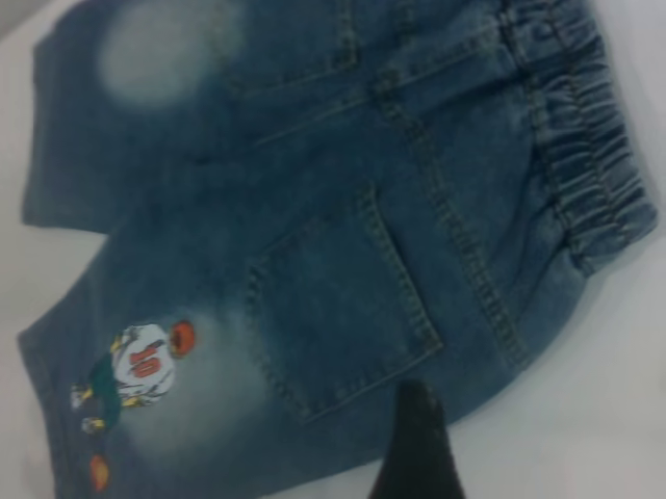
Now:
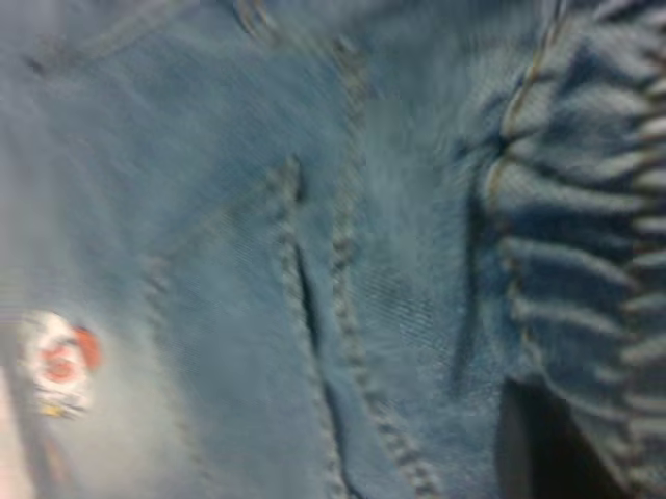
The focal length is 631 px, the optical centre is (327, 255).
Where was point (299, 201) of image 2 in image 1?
[370, 196]
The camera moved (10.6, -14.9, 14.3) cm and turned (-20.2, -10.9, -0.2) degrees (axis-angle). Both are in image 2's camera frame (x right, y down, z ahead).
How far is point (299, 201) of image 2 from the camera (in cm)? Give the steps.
In image 1: (370, 196)
Lens distortion: small
Without the rotation = (370, 196) rotated by (20.2, 10.9, 0.2) degrees = (507, -53)
Disparity in y = -53 - 201 = -254 px
Pixels from centre = -53 - 255 = -308 px
Depth = (focal length * move down - pixels from centre * move ahead) / disparity = (631 * (-14.9) - (-308) * 14.3) / (-254) = (-9401.9 - (-4404.4)) / (-254) = -4997.5 / (-254) = 19.7 cm
